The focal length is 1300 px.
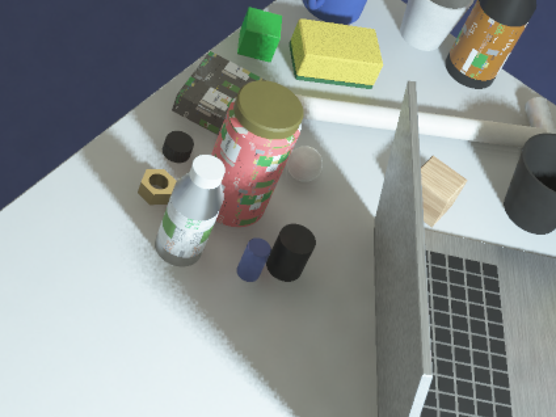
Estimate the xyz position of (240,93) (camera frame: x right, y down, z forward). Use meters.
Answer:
(-0.035, -0.107, 1.208)

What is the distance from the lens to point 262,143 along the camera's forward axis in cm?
120.2

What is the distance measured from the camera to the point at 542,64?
8.597 ft

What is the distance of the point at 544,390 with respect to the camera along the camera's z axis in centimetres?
126.8

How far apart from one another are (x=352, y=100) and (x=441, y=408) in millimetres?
403

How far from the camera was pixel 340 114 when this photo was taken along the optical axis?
1.419m

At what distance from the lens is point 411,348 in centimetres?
105.1

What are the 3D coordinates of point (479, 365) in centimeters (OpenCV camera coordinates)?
(19.3, 15.1, 126.3)

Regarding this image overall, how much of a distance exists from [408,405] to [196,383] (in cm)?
22.0

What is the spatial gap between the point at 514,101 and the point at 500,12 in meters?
0.134

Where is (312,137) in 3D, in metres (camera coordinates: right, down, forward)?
(0.038, -0.077, 1.414)

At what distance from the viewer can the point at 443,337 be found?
1271mm

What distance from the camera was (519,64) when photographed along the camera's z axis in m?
2.600

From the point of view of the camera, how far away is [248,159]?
3.996 feet

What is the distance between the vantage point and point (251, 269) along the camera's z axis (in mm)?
1245
